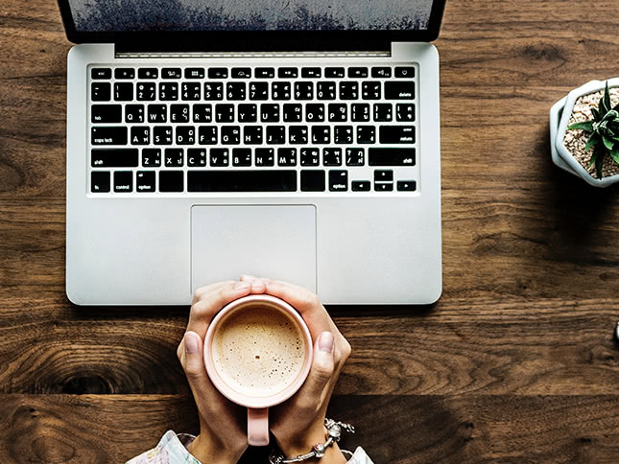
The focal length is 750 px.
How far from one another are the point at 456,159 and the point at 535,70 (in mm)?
143

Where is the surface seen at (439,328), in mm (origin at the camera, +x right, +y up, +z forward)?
(150, -113, 893)

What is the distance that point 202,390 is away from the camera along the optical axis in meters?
0.81

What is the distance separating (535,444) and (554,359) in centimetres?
10

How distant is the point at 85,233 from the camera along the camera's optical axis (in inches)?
32.7

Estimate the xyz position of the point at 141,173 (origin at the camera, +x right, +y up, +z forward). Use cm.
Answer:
(-19, 7, 83)

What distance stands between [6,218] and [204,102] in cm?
27

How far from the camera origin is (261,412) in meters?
0.77

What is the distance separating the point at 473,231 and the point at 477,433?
0.24 m

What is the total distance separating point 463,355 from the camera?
0.90 m

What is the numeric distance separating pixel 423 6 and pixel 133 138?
0.35m

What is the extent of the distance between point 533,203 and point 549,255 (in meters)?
0.06

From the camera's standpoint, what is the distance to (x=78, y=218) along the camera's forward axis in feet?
2.71

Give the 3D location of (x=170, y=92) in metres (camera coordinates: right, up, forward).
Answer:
(-0.16, 0.16, 0.84)

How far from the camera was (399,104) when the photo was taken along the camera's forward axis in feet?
2.83

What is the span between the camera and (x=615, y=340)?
909 millimetres

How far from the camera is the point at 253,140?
0.84 meters

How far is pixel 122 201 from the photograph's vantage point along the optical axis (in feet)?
2.72
